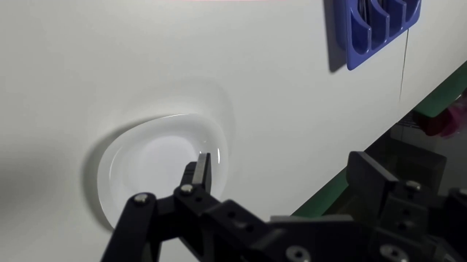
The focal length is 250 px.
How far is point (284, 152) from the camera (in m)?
0.595
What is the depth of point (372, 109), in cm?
76.0
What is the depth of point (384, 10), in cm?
60.0
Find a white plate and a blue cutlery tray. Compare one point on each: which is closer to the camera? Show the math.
White plate: pixel (146, 157), depth ≈ 39.7 cm
Blue cutlery tray: pixel (362, 38), depth ≈ 54.5 cm
Depths: 39.7 < 54.5
Closer to the camera: white plate
